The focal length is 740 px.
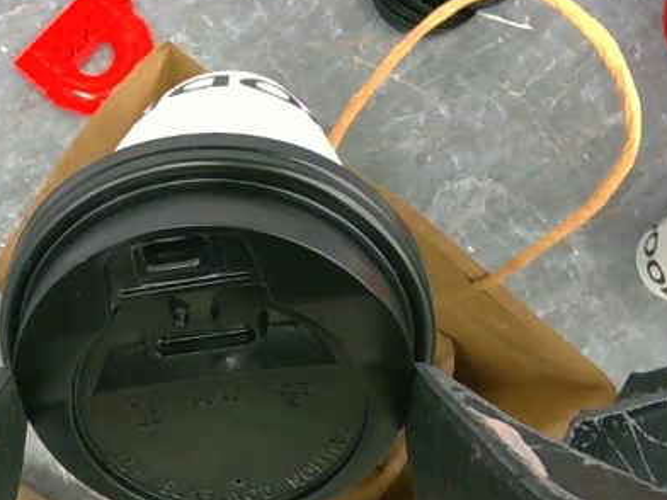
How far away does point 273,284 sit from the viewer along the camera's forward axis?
0.12 meters

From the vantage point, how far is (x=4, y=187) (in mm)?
515

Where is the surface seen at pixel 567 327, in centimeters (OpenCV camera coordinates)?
(16.8, 5.8, 56.8)

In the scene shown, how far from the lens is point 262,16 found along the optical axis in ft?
1.90

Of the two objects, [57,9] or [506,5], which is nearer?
[57,9]

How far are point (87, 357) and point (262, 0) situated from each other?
0.50m

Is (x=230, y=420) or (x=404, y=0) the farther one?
(x=404, y=0)

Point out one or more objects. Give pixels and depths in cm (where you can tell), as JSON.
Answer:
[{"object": "twine handle", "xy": [630, 106]}, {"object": "small red clip", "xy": [80, 45], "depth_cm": 53.2}]

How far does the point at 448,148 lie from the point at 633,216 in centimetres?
14.9

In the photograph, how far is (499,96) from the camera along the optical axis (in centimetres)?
59.8

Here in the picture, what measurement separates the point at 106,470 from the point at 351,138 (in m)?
0.45

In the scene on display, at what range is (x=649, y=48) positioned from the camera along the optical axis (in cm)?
62.9

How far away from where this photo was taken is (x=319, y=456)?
146 mm

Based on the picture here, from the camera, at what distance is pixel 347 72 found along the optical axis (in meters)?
0.58

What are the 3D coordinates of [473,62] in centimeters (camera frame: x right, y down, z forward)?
(10.5, -14.5, 60.0)

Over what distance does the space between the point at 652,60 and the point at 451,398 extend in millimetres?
578

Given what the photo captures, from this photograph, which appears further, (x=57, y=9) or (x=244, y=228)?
(x=57, y=9)

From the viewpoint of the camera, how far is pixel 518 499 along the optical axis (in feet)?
0.30
